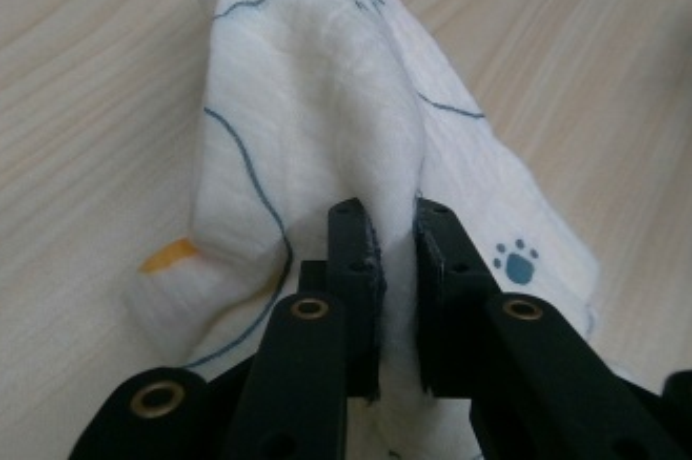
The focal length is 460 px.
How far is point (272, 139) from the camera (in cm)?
11.0
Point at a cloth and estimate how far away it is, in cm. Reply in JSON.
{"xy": [341, 118], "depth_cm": 10.1}
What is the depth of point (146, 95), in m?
0.155
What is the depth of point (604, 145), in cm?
18.8
